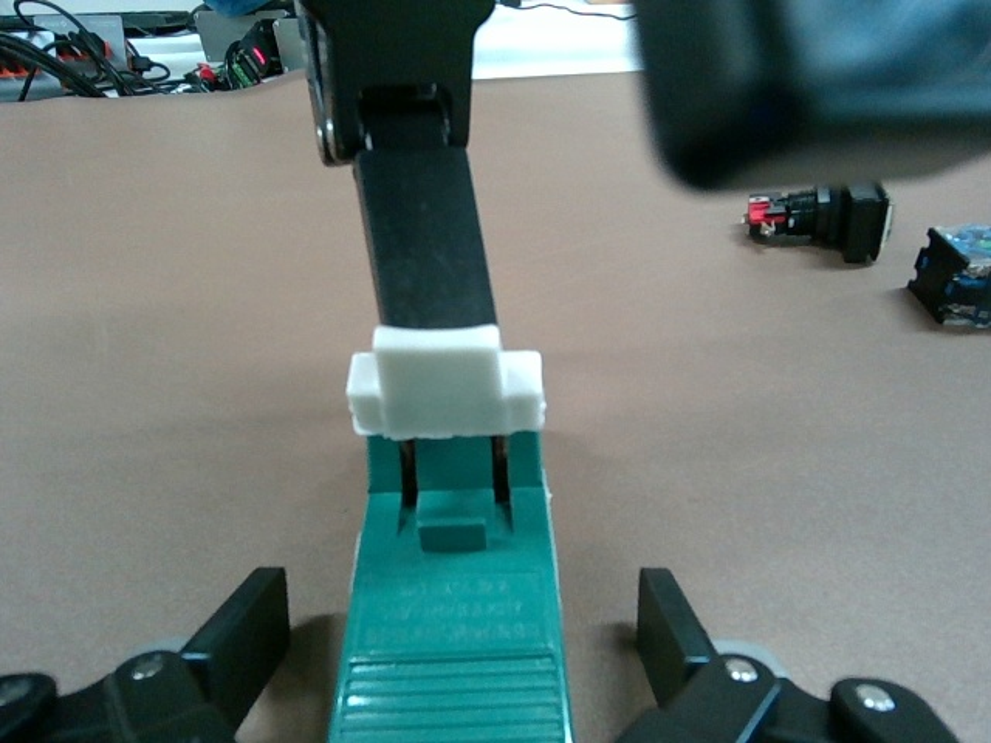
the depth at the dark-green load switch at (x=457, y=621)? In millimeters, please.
about 117 mm
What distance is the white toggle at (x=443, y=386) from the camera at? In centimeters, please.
about 11.9 cm
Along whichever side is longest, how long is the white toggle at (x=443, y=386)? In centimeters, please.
about 4.1 cm
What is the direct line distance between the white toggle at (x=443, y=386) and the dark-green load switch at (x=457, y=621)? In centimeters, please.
about 4.6 cm
